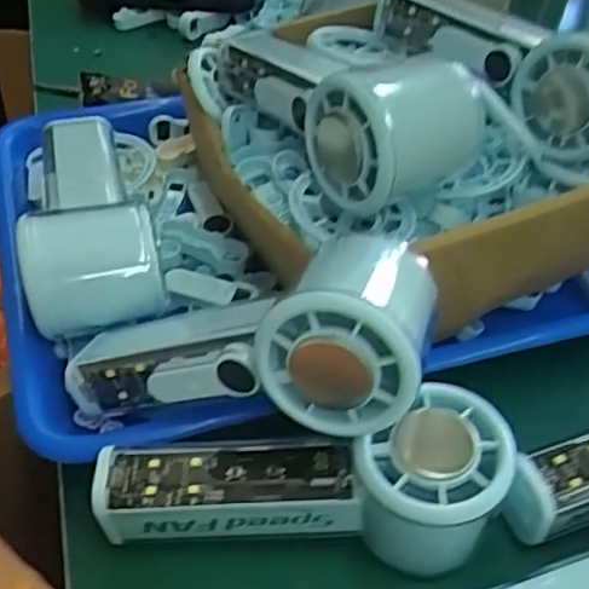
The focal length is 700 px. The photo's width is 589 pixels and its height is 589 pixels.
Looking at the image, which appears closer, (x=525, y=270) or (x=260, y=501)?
(x=260, y=501)

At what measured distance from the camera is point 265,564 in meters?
0.284

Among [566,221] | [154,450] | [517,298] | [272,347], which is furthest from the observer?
[517,298]

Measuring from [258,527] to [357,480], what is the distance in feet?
0.145

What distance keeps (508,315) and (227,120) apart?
0.570 ft

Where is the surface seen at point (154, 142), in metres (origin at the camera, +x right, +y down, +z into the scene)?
(-0.087, -0.094, 0.445)

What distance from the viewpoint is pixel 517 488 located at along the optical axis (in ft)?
0.865

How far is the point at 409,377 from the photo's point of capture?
0.745 ft

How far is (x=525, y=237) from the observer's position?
303 mm

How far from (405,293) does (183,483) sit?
0.109 m

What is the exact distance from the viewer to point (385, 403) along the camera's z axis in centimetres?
23.5

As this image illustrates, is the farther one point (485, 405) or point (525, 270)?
point (525, 270)

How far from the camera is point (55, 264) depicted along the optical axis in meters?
0.313

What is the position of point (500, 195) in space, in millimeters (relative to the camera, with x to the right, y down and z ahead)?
(96, -46, 327)

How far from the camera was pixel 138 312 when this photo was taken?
0.316 m

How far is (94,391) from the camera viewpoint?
11.80 inches

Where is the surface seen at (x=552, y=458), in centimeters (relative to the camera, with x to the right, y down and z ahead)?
(10.3, 6.6, 27.4)

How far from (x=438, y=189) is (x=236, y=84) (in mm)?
131

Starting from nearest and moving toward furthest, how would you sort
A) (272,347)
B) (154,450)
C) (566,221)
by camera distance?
(272,347)
(154,450)
(566,221)

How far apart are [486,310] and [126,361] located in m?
0.175

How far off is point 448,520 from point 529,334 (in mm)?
125

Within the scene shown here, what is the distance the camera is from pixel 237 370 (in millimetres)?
259

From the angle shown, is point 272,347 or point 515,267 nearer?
point 272,347
